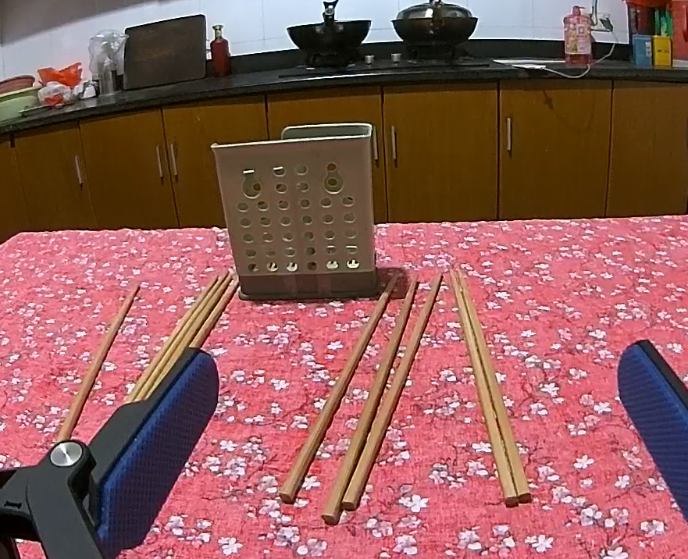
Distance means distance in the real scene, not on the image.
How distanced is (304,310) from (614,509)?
0.948ft

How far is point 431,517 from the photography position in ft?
0.715

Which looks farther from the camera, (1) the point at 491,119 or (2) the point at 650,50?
(2) the point at 650,50

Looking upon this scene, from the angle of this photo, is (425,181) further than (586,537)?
Yes

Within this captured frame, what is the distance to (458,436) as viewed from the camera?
0.266 m

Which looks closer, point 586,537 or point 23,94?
point 586,537

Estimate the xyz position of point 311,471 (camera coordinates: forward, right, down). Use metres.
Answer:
(0.253, -0.020, 0.107)

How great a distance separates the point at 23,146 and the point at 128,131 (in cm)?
54.6

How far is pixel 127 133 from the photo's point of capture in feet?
5.036

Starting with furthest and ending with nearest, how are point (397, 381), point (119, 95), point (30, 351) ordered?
1. point (119, 95)
2. point (30, 351)
3. point (397, 381)

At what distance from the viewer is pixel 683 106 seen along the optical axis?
1.336 meters

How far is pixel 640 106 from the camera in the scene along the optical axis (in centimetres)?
135.7

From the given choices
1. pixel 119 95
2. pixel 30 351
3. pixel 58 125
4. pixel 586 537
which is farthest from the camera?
pixel 119 95

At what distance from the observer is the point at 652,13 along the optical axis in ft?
5.088

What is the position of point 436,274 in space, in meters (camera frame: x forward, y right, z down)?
(0.453, 0.088, -0.004)

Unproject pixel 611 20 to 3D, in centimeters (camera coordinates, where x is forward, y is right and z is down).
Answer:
(169.7, 119.0, -115.3)

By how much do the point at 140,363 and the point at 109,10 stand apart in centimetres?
222.3

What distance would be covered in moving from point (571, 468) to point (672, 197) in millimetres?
1728

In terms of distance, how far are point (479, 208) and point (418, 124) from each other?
357 millimetres

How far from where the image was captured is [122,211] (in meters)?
1.664

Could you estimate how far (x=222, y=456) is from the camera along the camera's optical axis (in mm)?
267

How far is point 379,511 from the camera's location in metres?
0.225

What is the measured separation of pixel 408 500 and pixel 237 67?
2046mm
